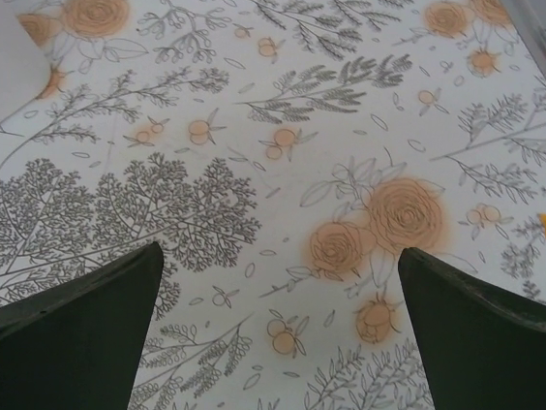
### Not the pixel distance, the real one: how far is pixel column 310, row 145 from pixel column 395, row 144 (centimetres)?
about 4.8cm

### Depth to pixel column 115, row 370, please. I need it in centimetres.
about 11.2cm

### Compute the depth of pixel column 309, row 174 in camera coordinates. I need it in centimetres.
about 20.4cm

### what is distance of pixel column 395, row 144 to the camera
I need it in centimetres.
about 21.2cm

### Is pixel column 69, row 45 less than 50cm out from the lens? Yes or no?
yes

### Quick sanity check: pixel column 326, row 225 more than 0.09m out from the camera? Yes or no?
yes

